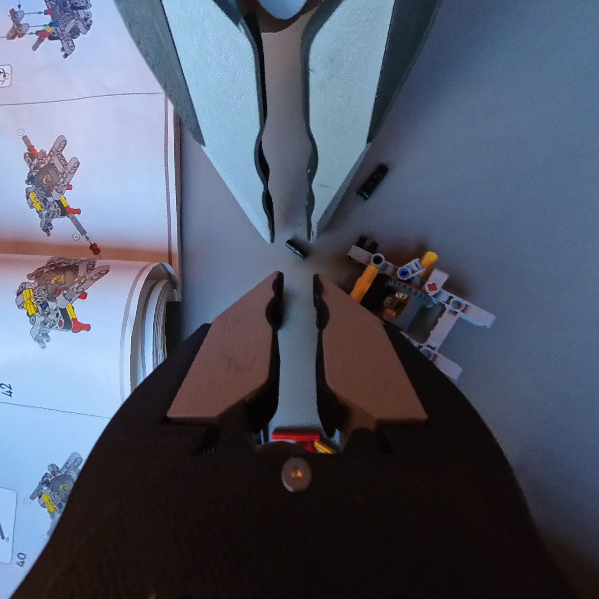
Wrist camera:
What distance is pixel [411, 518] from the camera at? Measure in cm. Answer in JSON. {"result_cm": 4.4}
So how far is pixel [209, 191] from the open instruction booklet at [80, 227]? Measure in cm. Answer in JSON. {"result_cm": 9.0}
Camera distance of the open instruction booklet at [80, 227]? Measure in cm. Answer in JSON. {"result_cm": 17.0}
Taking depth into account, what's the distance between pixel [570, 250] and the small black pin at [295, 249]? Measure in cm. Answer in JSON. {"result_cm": 17.1}
